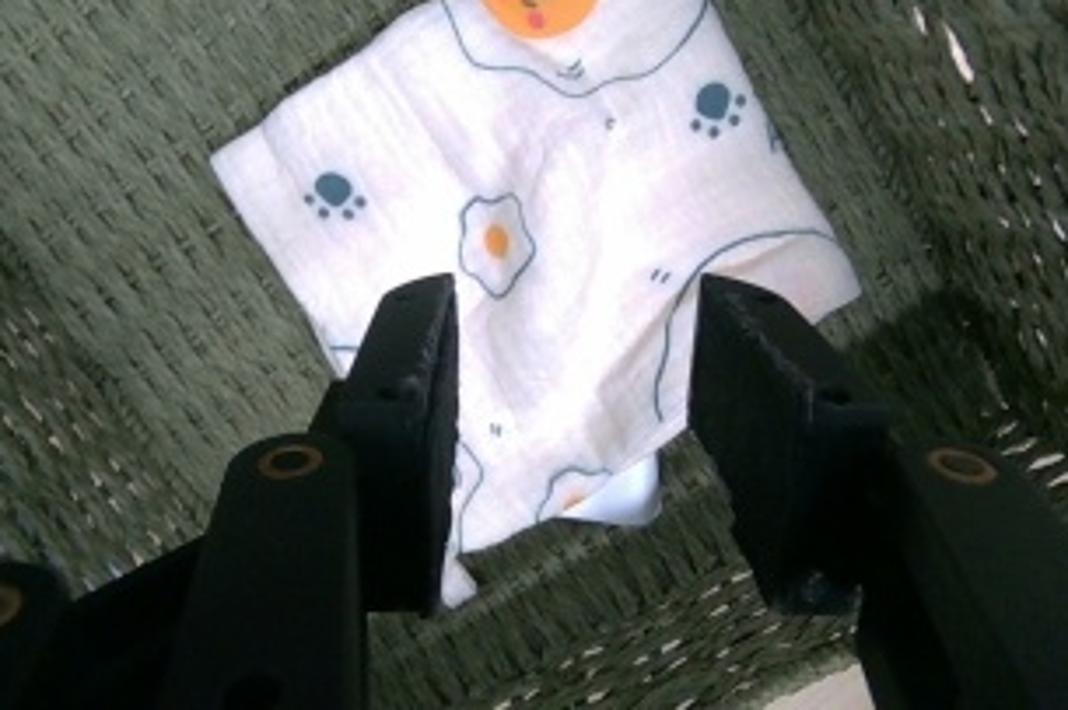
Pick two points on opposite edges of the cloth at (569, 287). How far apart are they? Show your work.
Physical span ≈ 14.6 cm
Edge pixels: (419, 7), (656, 447)
Apparent span = sqrt((656 - 419)^2 + (447 - 7)^2) = 500 px
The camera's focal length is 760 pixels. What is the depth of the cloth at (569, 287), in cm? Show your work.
Depth = focal length * physical span / apparent span = 760 * 14.6 / 500 = 22.2 cm
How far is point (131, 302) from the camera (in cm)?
24.8
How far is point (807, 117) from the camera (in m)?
0.233
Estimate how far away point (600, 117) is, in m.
0.219
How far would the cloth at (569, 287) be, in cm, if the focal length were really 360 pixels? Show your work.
Depth = focal length * physical span / apparent span = 360 * 14.6 / 500 = 10.5 cm
